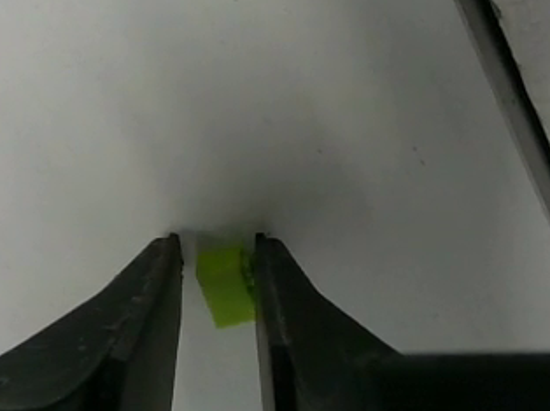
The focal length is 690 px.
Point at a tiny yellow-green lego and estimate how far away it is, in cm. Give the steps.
Location: (226, 282)
Endpoints: (220, 248), (232, 326)
Apparent size = √((232 − 220)² + (326 − 248)²) = 79 px
Real size ≈ 1.7 cm
Depth = focal length × real size ÷ apparent size = 690 × 1.7 ÷ 79 = 14.8 cm
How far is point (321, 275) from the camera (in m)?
0.15
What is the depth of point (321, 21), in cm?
12.6
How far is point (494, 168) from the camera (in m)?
0.14
